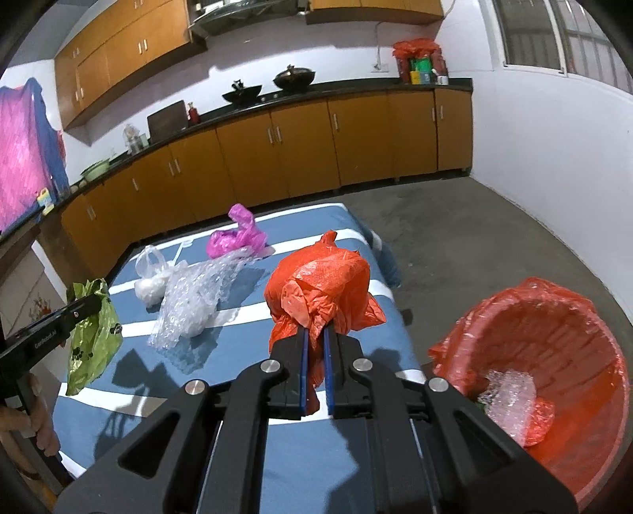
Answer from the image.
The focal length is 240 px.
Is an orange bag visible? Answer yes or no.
Yes.
